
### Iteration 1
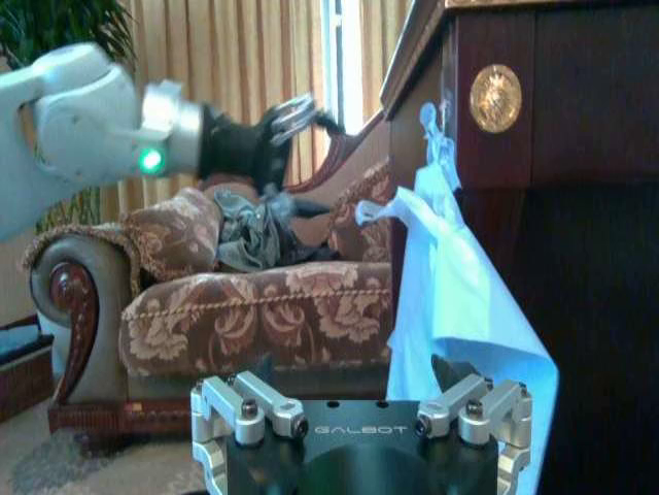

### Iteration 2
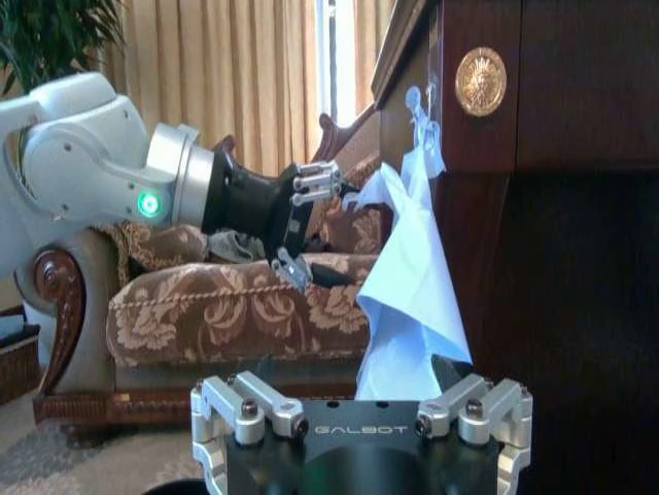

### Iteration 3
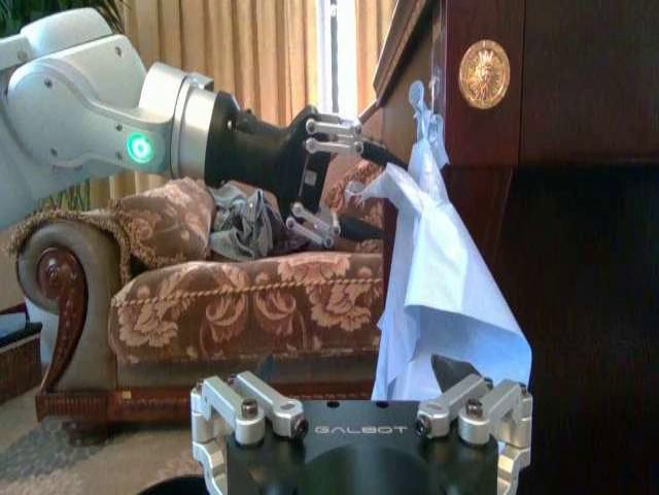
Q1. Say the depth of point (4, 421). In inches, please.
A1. 52.0 in.

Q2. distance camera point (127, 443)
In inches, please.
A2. 46.3 in.

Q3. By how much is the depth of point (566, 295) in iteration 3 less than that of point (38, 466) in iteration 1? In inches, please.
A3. 32.8 in.

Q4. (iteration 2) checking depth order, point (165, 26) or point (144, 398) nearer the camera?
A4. Point (144, 398).

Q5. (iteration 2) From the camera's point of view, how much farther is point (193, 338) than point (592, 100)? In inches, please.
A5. 29.1 in.

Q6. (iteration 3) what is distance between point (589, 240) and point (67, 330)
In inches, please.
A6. 54.9 in.

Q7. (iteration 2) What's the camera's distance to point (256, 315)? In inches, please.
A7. 40.7 in.

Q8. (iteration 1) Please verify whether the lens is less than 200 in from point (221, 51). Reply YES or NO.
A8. YES.

